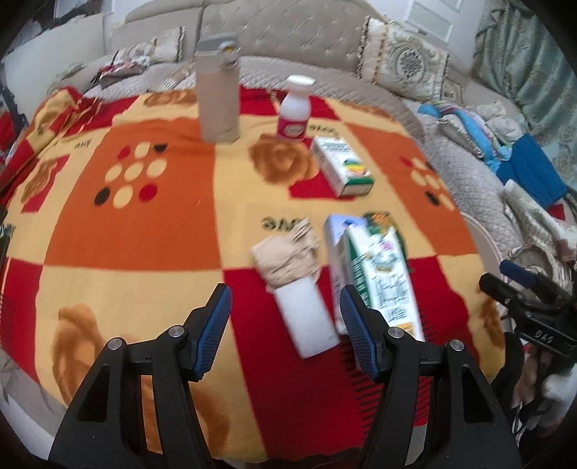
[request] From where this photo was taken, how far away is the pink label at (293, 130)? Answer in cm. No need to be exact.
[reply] Around 32 cm
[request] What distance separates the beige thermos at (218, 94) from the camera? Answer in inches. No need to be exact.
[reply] Around 10 in
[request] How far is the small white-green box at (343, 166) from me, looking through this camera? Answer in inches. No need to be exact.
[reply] Around 11 in
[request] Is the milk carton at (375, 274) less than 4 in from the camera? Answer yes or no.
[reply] No
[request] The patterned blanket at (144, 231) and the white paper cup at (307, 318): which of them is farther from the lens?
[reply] The patterned blanket
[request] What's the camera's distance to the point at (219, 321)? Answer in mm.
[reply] Around 95 mm
